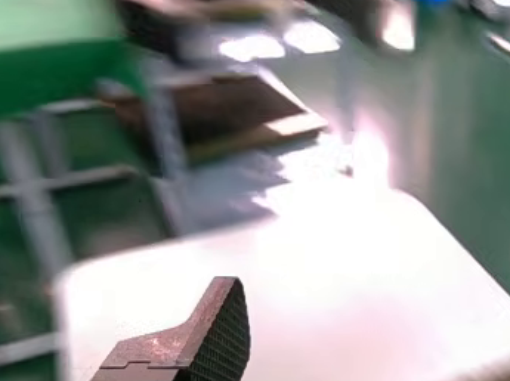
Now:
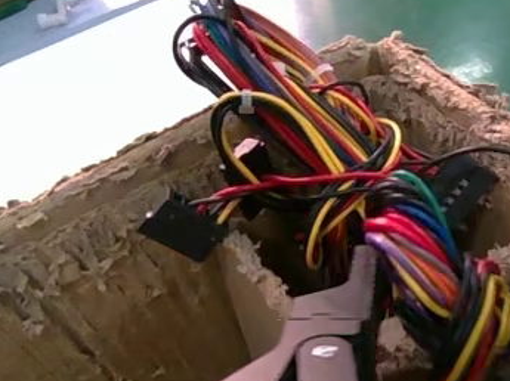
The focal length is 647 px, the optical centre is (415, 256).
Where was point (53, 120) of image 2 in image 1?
[301, 276]
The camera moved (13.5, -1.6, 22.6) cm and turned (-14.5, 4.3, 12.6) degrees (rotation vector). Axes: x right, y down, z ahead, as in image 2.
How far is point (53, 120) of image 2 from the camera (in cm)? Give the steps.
Match in image 1: (301, 276)
Lens distortion: small
With the camera's turn undone = (301, 276) rotated by (14.5, -4.3, -12.6) degrees = (237, 141)
Disparity in x = 237 - 53 = 184 px
Pixels from centre = 237 - 415 = -178 px
Depth = (focal length * move right - pixels from centre * move ahead) / disparity = (647 * 13.5 - (-178) * 22.6) / 184 = (8734.5 - (-4022.8)) / 184 = 12757.3 / 184 = 69.3 cm
